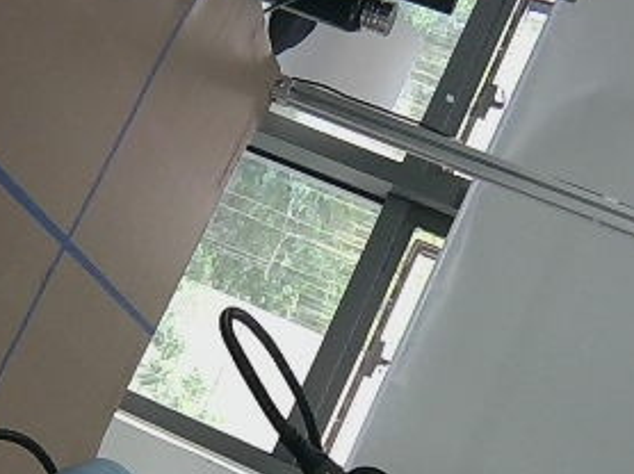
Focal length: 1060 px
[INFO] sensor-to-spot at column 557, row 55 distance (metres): 2.91
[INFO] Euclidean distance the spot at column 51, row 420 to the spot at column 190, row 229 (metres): 0.33
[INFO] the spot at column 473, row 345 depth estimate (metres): 2.67
